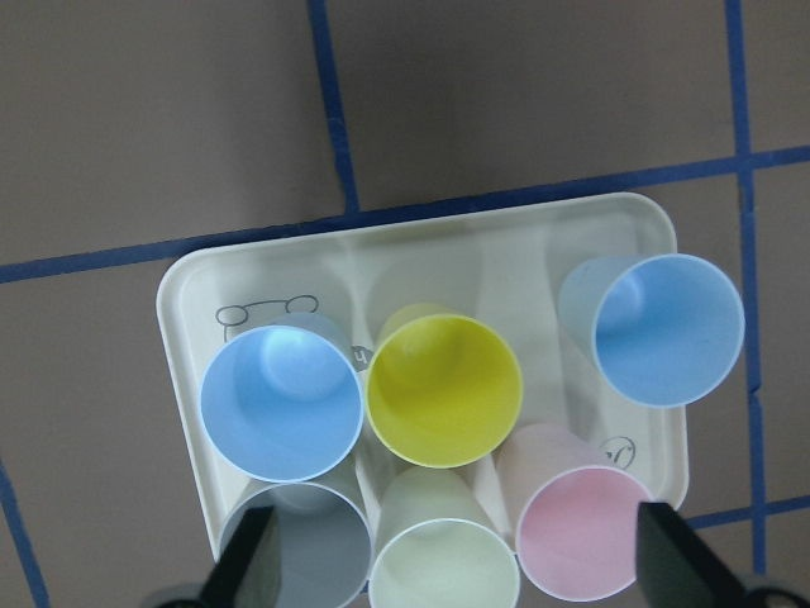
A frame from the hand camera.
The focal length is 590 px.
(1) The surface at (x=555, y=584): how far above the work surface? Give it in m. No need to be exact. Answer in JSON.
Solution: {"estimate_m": 0.09}
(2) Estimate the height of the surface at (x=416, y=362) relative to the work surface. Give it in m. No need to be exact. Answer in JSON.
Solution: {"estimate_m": 0.02}
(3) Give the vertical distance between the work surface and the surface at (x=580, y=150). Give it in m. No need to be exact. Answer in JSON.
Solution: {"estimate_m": 0.00}
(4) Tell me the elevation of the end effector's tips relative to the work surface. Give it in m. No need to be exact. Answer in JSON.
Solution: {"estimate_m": 0.20}
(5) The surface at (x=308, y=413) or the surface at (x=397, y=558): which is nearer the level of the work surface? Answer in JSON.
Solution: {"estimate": "surface at (x=308, y=413)"}
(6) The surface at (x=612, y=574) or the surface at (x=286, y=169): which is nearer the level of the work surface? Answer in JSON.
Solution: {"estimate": "surface at (x=286, y=169)"}
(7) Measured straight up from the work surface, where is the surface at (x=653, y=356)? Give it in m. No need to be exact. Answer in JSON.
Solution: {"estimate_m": 0.05}
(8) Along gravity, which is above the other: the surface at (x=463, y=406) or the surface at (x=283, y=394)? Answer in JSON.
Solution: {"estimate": "surface at (x=463, y=406)"}
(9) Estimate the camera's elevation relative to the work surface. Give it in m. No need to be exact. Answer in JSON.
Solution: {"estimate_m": 0.34}
